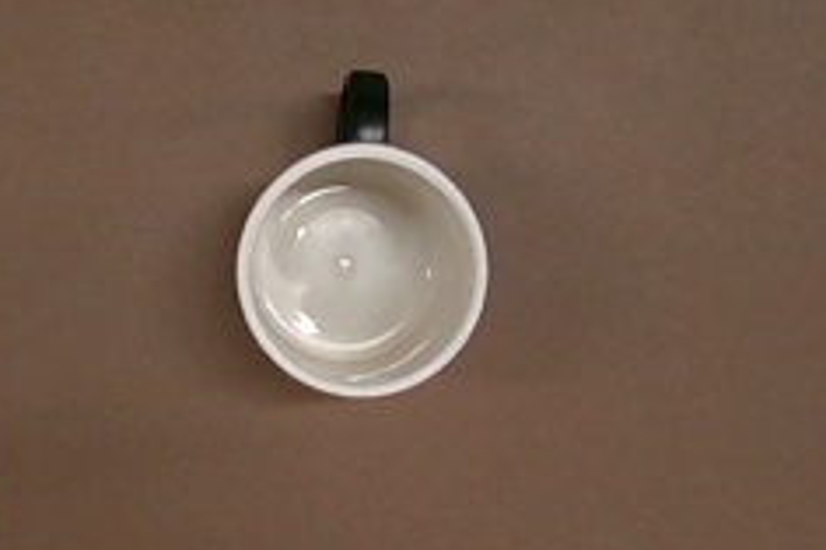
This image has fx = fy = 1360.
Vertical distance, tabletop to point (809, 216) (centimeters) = 0
